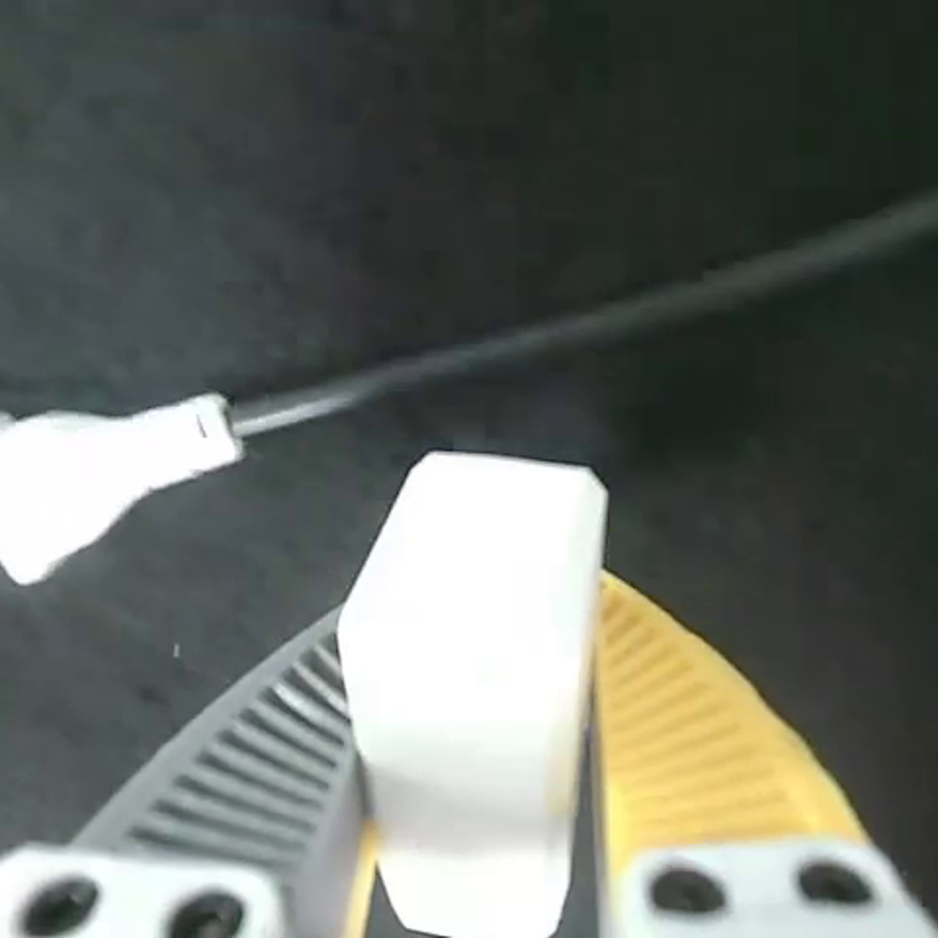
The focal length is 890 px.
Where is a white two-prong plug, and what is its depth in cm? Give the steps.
Pixel: (63, 481)
Opposite edges: (34, 416), (106, 533)
Size in the image = √((106 - 34)² + (533 - 416)²) = 137 px
Physical size ≈ 2.1 cm
Depth = focal length · physical size / size in the image = 890 · 2.1 / 137 = 13.6 cm
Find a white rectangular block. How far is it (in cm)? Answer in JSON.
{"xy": [473, 684], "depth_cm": 8.7}
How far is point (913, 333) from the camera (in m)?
0.132
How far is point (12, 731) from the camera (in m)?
0.170
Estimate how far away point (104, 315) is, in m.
0.137
